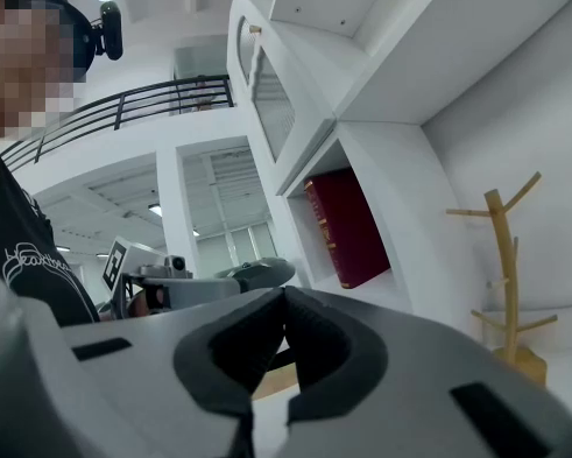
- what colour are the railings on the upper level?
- The railings up there are black.
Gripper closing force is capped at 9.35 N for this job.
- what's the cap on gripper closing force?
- The closing force is capped at 9.35 N.
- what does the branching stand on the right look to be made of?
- It looks like it's made of wood.
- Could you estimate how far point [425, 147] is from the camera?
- Its depth is about 10.0 inches.
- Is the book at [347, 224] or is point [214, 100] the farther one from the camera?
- Point [214, 100], it's more distant.
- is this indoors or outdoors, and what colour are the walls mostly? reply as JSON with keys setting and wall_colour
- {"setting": "indoors", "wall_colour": "white"}
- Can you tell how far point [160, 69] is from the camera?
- It's about 76.2 inches away.
